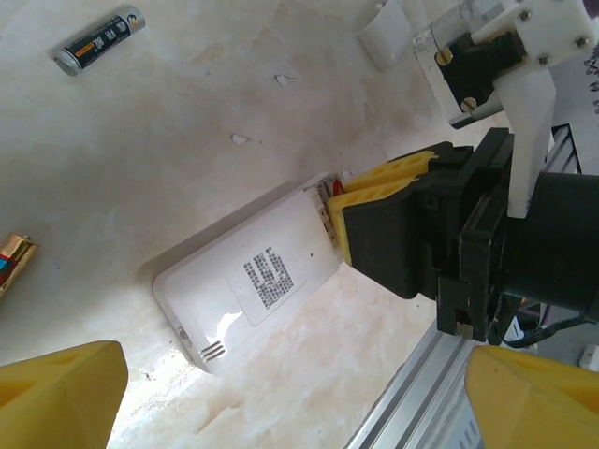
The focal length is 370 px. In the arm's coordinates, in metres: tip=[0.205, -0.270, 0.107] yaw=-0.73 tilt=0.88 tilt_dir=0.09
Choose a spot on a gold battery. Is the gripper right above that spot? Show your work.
Gold battery: at (17, 250)
Going straight down, the gripper lands at: (168, 326)
Gap right in the image ≈ -0.056 m
Gap up in the image ≈ 0.030 m
Image right, in the arm's axes = (cos(yaw), sin(yaw)) = (cos(-0.73), sin(-0.73)) = (0.745, -0.667)
Image up, in the arm's axes = (-sin(yaw), cos(yaw)) = (0.667, 0.745)
Move = gap right × image right + gap up × image up = -0.056 × (0.745, -0.667) + 0.030 × (0.667, 0.745) = (-0.022, 0.060) m
Goal = tip + move = (0.205, -0.270) + (-0.022, 0.060) = (0.183, -0.210) m
Distance to move = √((-0.022)² + 0.060²) = 0.064 m
Lined up (within 0.02 m)? 0.064 ≥ 0.02, so no
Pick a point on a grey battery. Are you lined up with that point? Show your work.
Grey battery: at (78, 55)
Going straight down, the gripper lands at: (168, 326)
Gap right in the image ≈ -0.044 m
Gap up in the image ≈ 0.108 m
Image right, in the arm's axes = (cos(yaw), sin(yaw)) = (cos(-0.73), sin(-0.73)) = (0.745, -0.667)
Image up, in the arm's axes = (-sin(yaw), cos(yaw)) = (0.667, 0.745)
Move = gap right × image right + gap up × image up = -0.044 × (0.745, -0.667) + 0.108 × (0.667, 0.745) = (0.039, 0.110) m
Goal = tip + move = (0.205, -0.270) + (0.039, 0.110) = (0.244, -0.160) m
Distance to move = √(0.039² + 0.110²) = 0.117 m
Lined up (within 0.02 m)? 0.117 ≥ 0.02, so no
